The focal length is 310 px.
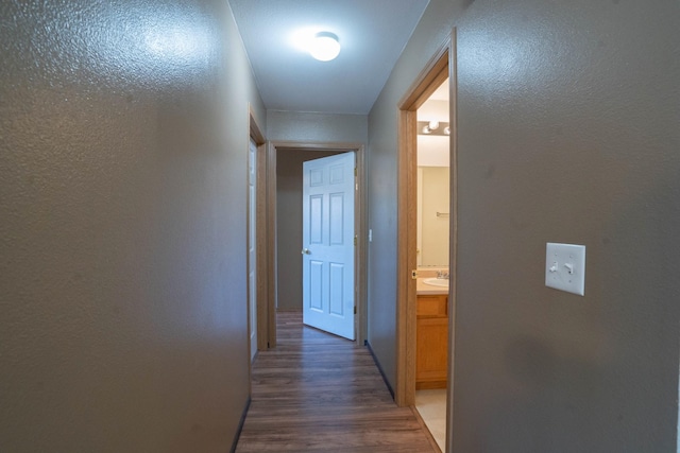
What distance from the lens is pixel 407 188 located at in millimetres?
2102

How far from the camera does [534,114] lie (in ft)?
2.80

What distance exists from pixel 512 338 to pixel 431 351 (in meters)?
1.49

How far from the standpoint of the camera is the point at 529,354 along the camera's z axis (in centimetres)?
87

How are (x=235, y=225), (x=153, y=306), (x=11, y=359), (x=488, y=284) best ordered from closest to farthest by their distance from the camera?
(x=11, y=359)
(x=153, y=306)
(x=488, y=284)
(x=235, y=225)

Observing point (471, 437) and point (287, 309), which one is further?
point (287, 309)

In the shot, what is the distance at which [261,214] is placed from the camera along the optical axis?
302 centimetres

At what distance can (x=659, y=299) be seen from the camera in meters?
0.56

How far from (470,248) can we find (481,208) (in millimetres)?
171

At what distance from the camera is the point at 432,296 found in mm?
2262

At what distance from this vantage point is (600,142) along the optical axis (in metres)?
0.66

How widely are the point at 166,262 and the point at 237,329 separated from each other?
1055mm

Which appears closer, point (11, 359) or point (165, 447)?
point (11, 359)

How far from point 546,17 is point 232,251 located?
64.4 inches

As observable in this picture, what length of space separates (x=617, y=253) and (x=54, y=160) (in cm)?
105

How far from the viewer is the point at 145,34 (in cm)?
79

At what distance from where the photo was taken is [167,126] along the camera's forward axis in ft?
3.02

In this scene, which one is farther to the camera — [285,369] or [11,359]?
[285,369]

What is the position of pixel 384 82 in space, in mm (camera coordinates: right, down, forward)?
(351, -1150, 2496)

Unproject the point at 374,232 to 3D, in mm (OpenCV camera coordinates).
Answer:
(315, 58, 2857)

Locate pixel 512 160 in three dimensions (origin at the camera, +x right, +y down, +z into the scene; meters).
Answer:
(0.52, -0.20, 0.95)

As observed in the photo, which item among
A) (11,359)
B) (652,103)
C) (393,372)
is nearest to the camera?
(11,359)

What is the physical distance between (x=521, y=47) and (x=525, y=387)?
983 millimetres
